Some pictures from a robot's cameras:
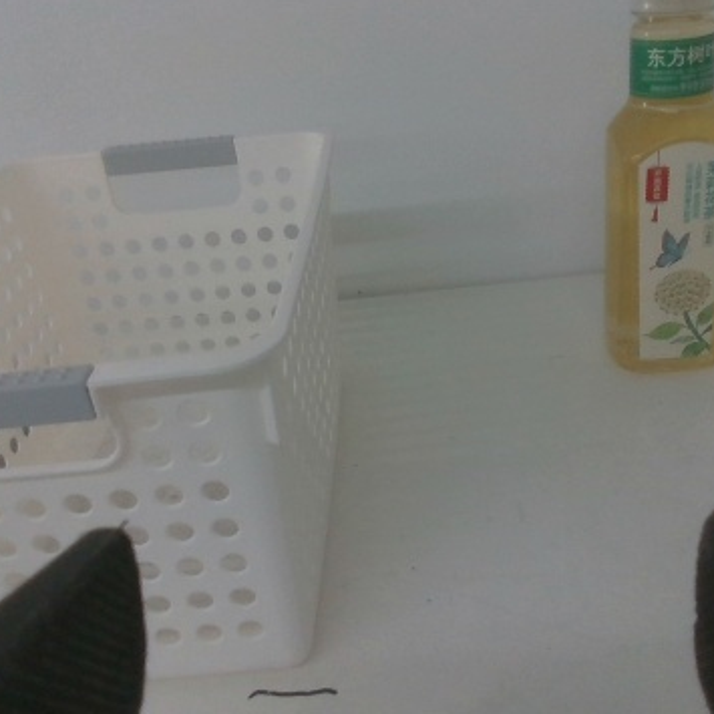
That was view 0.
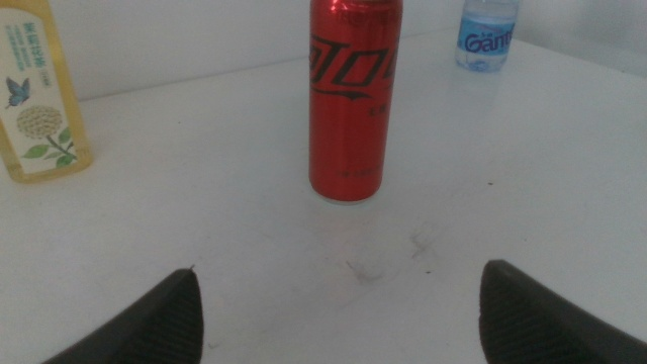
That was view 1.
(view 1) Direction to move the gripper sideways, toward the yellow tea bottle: left.
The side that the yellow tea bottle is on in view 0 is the right.
